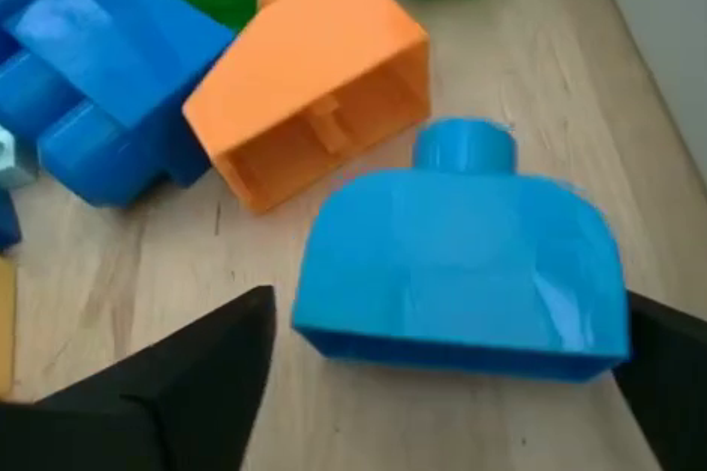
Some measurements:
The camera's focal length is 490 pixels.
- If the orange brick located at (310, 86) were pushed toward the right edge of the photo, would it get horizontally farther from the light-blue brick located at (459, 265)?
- No
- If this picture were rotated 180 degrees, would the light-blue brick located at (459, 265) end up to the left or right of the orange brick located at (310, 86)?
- Left
